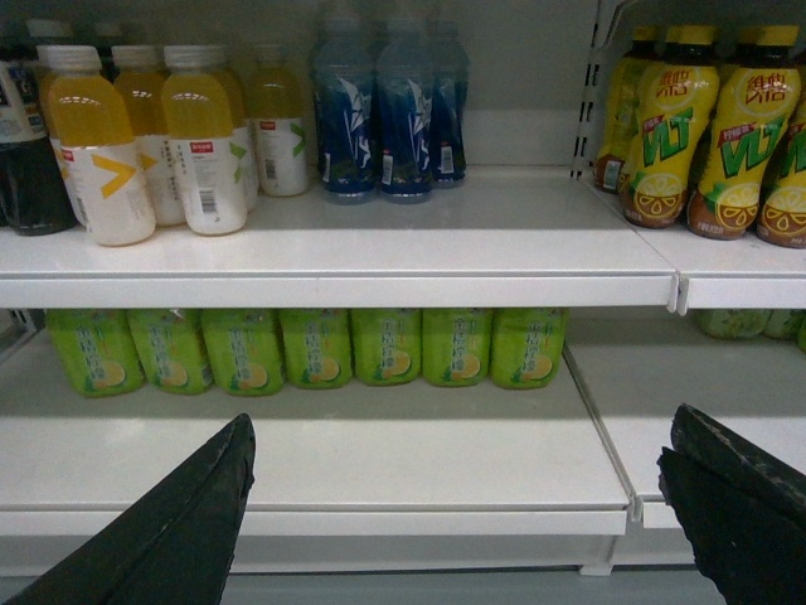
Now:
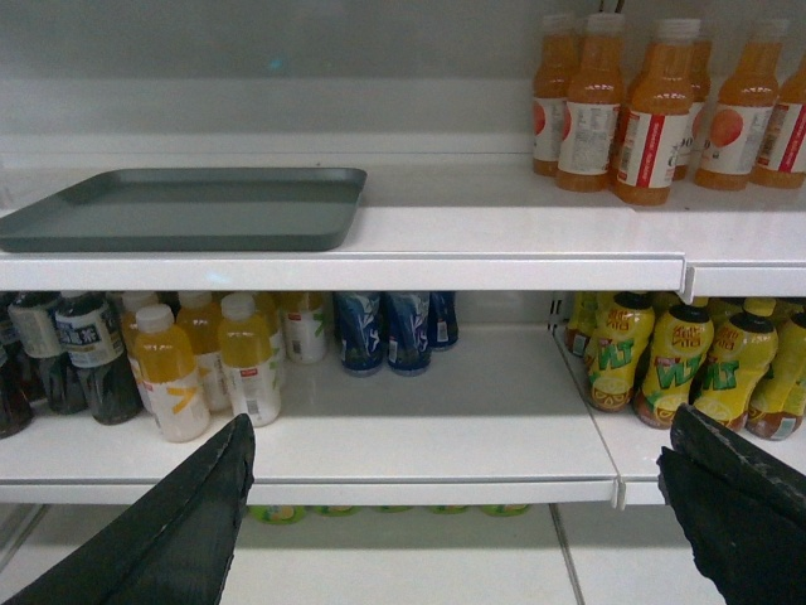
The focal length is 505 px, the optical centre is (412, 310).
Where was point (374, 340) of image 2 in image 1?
[364, 154]
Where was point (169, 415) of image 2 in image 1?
[97, 198]
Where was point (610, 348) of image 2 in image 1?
[660, 129]
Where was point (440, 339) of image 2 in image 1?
[444, 170]
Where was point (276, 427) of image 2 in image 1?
[240, 236]
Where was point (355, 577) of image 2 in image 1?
[342, 447]
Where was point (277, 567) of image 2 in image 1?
hidden
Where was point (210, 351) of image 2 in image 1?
[156, 132]
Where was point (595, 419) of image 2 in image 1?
[639, 232]
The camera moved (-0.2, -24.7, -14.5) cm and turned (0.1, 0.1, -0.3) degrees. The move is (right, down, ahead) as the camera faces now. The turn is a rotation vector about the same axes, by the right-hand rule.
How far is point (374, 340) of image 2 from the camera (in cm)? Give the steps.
Same point in image 1: (364, 154)
Lens distortion: small
Corrected for the turn = (364, 154) rotated by (-0.1, -0.1, 0.3) degrees = (364, 155)
Disparity in y = 155 - 340 = -185 px
Pixels from centre = 155 - 310 = -155 px
Depth = (focal length * move down - pixels from centre * move ahead) / disparity = (505 * (-24.7) - (-155) * (-14.5)) / (-185) = (-12473.5 - 2247.5) / (-185) = -14721 / (-185) = 79.6 cm
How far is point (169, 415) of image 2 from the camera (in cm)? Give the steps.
Same point in image 1: (97, 198)
Lens distortion: small
Corrected for the turn = (97, 198) rotated by (-0.1, -0.1, 0.3) degrees = (96, 197)
Disparity in y = 197 - 415 = -218 px
Pixels from centre = 197 - 310 = -113 px
Depth = (focal length * move down - pixels from centre * move ahead) / disparity = (505 * (-24.7) - (-113) * (-14.5)) / (-218) = (-12473.5 - 1638.5) / (-218) = -14112 / (-218) = 64.7 cm
